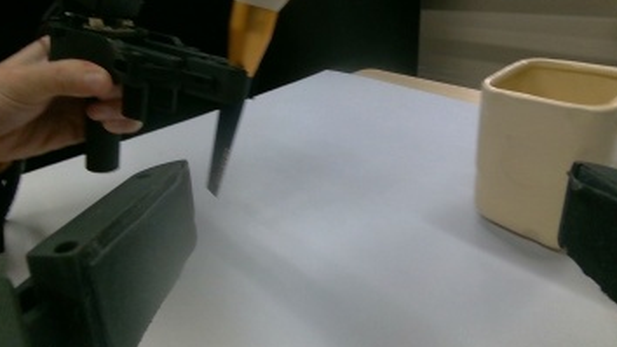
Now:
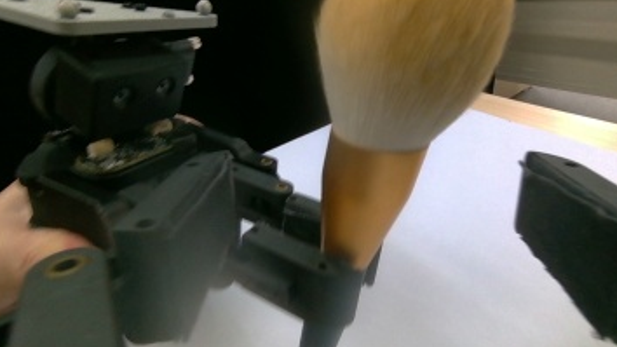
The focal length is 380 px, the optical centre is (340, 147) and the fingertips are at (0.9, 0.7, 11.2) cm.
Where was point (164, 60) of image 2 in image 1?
out of view
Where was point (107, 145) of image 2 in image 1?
[100, 21]
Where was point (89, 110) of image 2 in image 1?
out of view
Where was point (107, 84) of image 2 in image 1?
out of view
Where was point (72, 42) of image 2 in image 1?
out of view
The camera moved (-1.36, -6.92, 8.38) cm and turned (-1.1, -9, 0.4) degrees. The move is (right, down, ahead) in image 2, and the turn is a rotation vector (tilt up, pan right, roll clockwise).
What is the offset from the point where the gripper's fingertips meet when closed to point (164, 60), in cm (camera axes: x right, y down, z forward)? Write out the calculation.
Match in image 1: out of view, so can't triangulate
Estimated depth ≈ 14.4 cm
Right of the camera = (x - centre x) * depth / focal length = (164 - 340) * 14.4 / 380 = -6.7 cm
Down from the camera = (y - centre y) * depth / focal length = (60 - 147) * 14.4 / 380 = -3.3 cm
From the fingertips = (right, down, depth) - fingertips = (-6.7, -3.3, 14.4) - (0.9, 0.7, 11.2) = (-7.6, -4.0, 3.2) cm
Would closing now pinch that exact spot? no
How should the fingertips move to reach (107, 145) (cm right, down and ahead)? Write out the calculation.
Match in image 1: (100, 21)
Lens distortion: small
Without the rotation = (100, 21) rotated by (1.1, 9, -0.4) degrees = (175, 25)
Disparity in y = 25 - 145 = -120 px
Pixels from centre = 25 - 147 = -122 px
Depth = (focal length * move down - pixels from centre * move ahead) / disparity = (380 * (-6.92) - (-122) * 8.38) / (-120) = (-2629.6 - (-1022.36)) / (-120) = -1607.24 / (-120) = 13.4 cm
Right of the camera = (x - centre x) * depth / focal length = (107 - 340) * 13.4 / 380 = -8.2 cm
Down from the camera = (y - centre y) * depth / focal length = (145 - 147) * 13.4 / 380 = -0.1 cm
From the fingertips = (right, down, depth) - fingertips = (-8.2, -0.1, 13.4) - (0.9, 0.7, 11.2) = (-9.1, -0.8, 2.2) cm
Would closing now pinch that exact spot? no
